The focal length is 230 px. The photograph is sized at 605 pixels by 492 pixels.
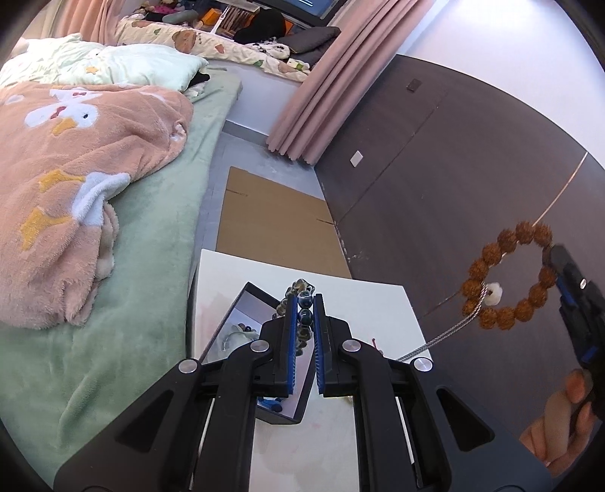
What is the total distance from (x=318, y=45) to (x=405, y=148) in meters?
1.149

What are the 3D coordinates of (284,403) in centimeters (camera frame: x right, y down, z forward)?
(-2.0, 17.4, 20.9)

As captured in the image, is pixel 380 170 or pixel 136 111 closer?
pixel 136 111

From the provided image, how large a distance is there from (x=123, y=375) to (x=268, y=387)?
20.8 cm

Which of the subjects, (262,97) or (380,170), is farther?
(262,97)

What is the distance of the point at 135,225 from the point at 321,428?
362 mm

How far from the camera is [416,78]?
40.54 inches

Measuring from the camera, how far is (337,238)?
137.9 centimetres

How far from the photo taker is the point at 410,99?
106.7cm

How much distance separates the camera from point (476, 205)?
2.265 feet

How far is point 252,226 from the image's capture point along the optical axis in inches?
42.31

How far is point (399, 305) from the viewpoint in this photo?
0.465m

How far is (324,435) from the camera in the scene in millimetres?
214

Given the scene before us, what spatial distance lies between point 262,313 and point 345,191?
1282 mm

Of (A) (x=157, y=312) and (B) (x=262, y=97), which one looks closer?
(A) (x=157, y=312)

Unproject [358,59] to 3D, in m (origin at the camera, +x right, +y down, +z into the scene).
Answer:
(0.363, -1.188, 1.131)

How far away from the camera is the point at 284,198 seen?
1.365 metres

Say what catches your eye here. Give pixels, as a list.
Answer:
- silver chain [416,353]
